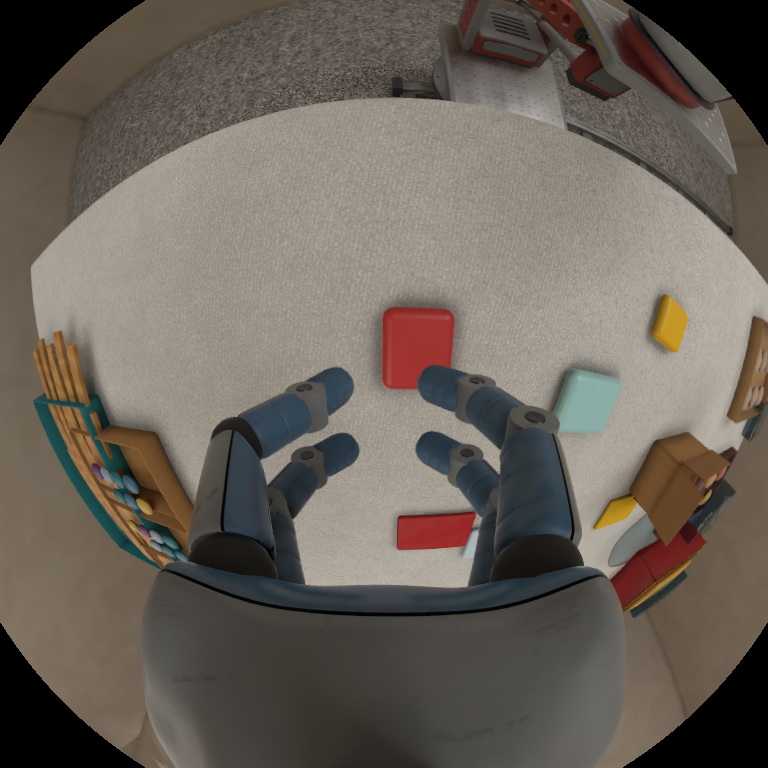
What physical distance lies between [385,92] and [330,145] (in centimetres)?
98.6

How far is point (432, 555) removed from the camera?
0.456 m

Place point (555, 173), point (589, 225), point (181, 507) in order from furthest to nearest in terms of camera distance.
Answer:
point (181, 507), point (589, 225), point (555, 173)

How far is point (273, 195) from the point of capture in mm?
227

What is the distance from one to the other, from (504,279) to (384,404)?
199mm

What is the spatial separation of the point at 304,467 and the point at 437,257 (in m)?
0.236

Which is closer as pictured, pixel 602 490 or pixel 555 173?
pixel 555 173

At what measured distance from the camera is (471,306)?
10.79 inches

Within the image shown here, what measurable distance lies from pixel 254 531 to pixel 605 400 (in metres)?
0.410

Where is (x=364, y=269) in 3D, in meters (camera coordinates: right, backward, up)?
(-0.020, -0.262, 0.117)

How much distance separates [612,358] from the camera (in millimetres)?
290

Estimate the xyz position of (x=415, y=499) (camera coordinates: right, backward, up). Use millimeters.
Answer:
(48, -387, -176)

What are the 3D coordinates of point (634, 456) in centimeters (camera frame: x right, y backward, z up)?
(49.7, -36.5, -14.4)

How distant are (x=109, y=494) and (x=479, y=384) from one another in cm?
85.7

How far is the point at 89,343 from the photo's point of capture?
290 millimetres

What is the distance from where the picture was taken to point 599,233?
0.740 feet

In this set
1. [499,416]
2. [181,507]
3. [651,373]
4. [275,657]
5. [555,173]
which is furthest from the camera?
[181,507]

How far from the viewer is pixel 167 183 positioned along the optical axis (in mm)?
204

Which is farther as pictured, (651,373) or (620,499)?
(620,499)

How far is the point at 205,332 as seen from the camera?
0.288m

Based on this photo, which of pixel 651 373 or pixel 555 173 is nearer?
pixel 555 173

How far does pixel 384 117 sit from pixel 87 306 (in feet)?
1.822

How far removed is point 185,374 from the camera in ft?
1.023
